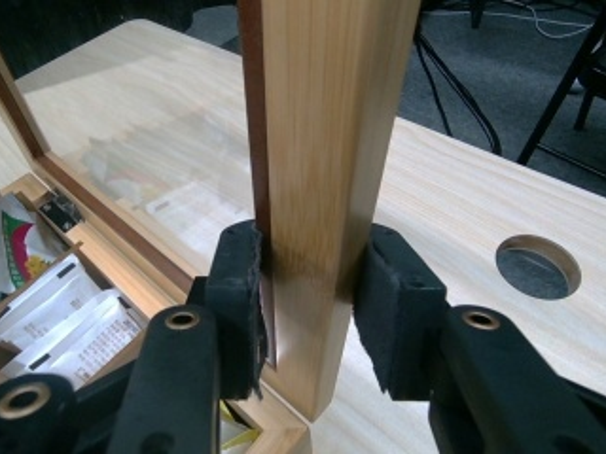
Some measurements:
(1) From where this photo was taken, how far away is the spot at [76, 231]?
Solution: About 21.6 cm
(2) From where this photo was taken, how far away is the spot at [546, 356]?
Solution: About 24.4 cm
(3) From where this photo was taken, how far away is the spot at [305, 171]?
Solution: About 7.1 cm
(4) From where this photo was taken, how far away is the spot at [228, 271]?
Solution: About 7.5 cm
